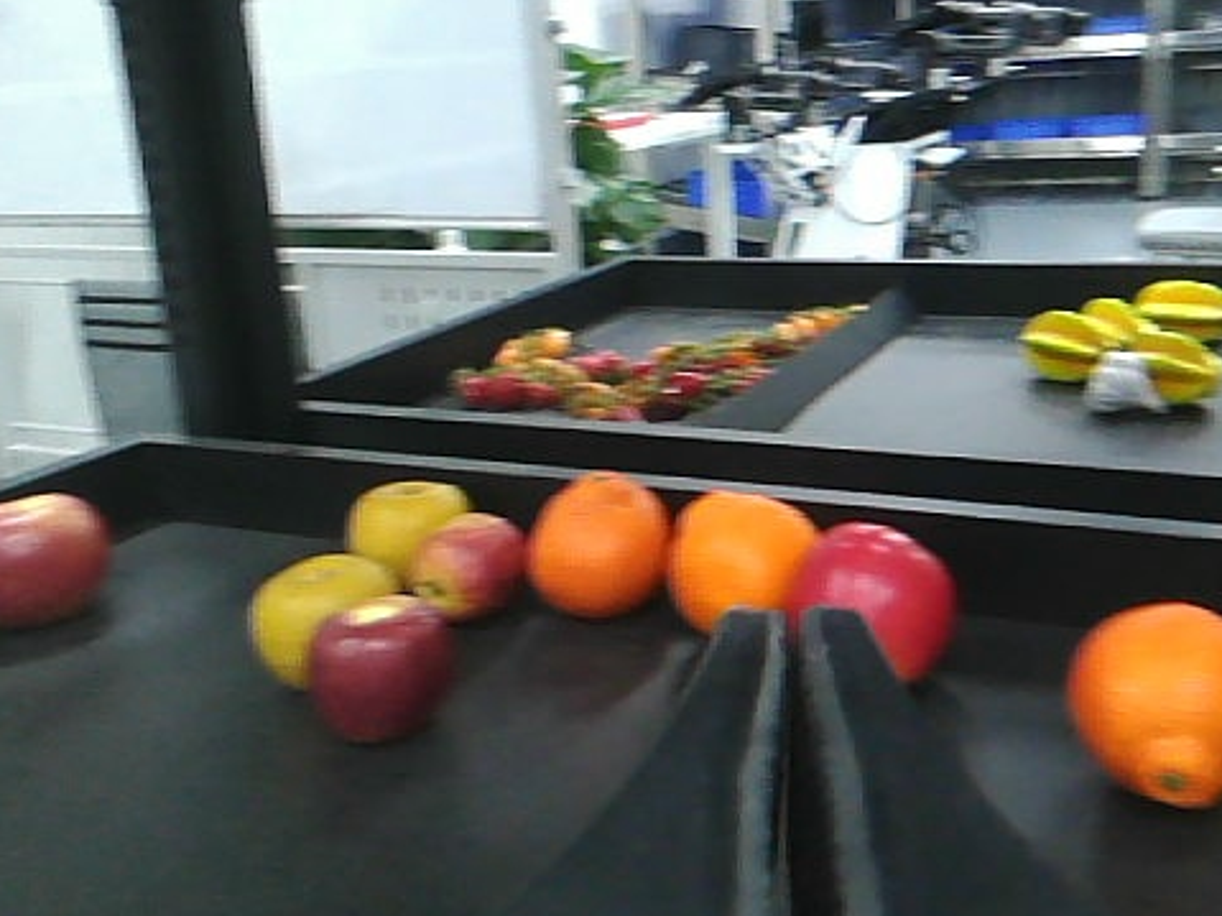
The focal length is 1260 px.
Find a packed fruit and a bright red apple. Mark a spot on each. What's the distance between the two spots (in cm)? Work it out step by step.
Packed fruit: pixel (542, 368), depth ≈ 125.5 cm
Bright red apple: pixel (871, 567), depth ≈ 68.3 cm
Gap in the image plane ≈ 31.1 cm
Depth gap = 125.5 - 68.3 = 57.2 cm
Distance = √(gap in the image plane² + depth gap²) = √(31.1² + 57.2²) = 65.1 cm
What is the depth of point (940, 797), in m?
0.085
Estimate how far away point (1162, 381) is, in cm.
113.3
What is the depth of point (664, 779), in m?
0.087
